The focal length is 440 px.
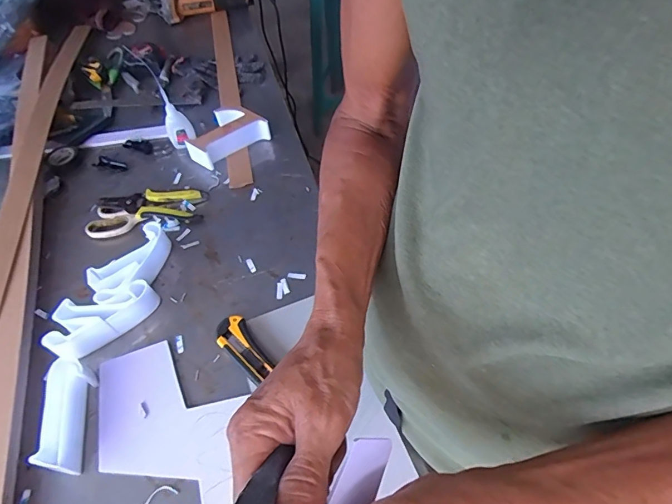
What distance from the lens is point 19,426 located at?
0.503m

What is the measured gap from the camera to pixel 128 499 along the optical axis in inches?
17.65

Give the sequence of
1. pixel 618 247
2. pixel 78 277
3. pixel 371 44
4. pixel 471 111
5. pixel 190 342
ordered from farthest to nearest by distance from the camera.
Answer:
pixel 78 277, pixel 190 342, pixel 371 44, pixel 471 111, pixel 618 247

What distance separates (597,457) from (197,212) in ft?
2.004

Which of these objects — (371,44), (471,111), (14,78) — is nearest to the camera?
(471,111)

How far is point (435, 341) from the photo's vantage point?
28.9cm

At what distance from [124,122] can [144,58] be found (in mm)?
176

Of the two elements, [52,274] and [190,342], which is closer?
[190,342]

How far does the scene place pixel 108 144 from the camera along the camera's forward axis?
0.822m

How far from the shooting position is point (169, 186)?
0.744 meters

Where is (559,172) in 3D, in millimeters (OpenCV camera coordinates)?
(105, -37, 207)

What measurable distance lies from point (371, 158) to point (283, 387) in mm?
218

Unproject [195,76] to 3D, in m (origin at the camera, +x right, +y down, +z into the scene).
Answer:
(-0.298, -0.371, 0.926)

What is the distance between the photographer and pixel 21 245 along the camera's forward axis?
65.5 cm

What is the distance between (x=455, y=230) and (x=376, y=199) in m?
0.088

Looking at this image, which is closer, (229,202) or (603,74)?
(603,74)

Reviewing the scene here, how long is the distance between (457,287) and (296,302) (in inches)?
12.76

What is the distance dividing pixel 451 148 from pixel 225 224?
483 millimetres

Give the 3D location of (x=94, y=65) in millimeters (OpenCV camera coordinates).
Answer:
(-527, -408, 954)

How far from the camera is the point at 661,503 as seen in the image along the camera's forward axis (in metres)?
0.210

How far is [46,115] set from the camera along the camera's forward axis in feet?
2.722

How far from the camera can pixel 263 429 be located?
22.7 centimetres

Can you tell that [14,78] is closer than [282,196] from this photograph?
No
